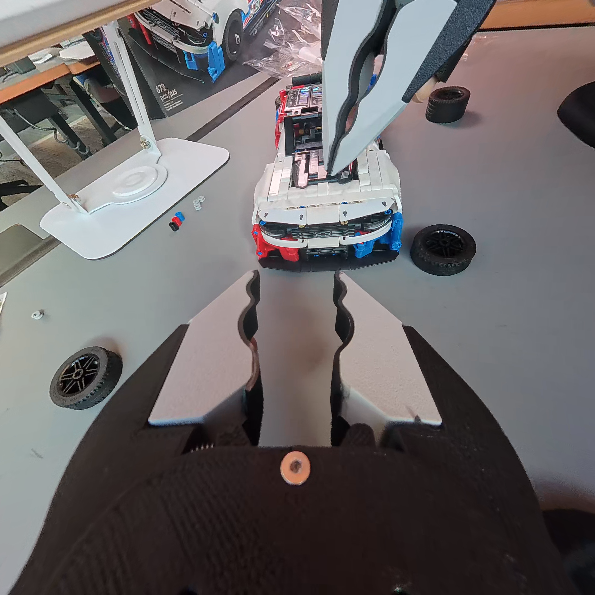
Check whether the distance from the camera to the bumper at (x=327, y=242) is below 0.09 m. Nope
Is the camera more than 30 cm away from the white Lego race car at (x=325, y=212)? Nope
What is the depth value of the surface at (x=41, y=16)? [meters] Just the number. 0.185
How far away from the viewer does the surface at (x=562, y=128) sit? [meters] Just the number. 0.260
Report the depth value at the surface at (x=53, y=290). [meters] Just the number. 0.253
